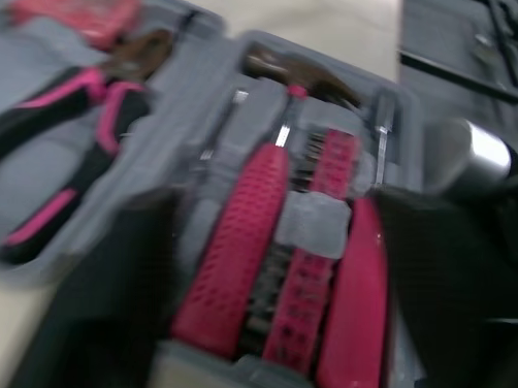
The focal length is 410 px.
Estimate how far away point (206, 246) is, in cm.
15.9
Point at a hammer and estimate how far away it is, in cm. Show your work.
Location: (294, 72)
Edges: (246, 57), (357, 94)
Span in the image = sqrt((357 - 246)^2 + (94 - 57)^2) = 117 px
Physical span: about 6.7 cm
Distance = focal length * physical span / span in the image = 410 * 6.7 / 117 = 23.5 cm
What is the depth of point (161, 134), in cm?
18.2
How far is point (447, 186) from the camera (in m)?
0.339
